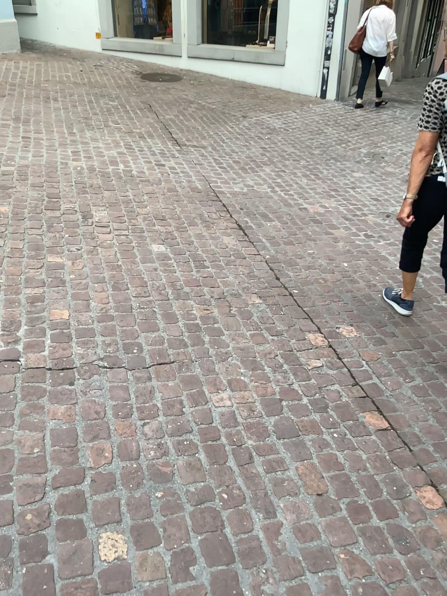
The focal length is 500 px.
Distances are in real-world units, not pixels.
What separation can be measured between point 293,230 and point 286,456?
2.18m

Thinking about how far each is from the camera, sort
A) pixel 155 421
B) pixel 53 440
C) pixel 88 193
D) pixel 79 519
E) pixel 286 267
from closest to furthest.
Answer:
pixel 79 519
pixel 53 440
pixel 155 421
pixel 286 267
pixel 88 193

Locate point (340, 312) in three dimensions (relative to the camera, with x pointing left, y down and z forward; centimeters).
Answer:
(-66, 12, 281)

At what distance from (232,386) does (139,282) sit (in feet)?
3.01

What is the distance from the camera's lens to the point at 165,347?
7.59ft

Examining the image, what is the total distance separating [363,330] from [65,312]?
155 cm

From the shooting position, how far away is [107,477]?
1.66 meters

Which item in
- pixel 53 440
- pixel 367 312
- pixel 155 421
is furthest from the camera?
pixel 367 312

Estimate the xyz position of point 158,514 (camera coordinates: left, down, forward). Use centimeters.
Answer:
(20, 71, 158)

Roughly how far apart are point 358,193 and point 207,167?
4.70ft

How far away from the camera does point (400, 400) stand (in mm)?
2230

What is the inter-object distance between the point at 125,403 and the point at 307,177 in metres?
3.47

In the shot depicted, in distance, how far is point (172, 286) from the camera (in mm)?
2781

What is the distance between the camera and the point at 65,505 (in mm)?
1553

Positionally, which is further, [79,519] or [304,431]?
[304,431]

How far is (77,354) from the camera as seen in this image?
85.8 inches

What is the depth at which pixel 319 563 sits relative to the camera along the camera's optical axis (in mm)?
1521

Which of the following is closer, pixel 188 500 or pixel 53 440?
pixel 188 500

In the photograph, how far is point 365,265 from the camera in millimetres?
3369

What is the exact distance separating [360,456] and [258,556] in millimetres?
610

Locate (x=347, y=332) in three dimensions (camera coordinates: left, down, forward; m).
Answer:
(-0.66, 0.22, 2.63)

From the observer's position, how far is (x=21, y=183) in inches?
147
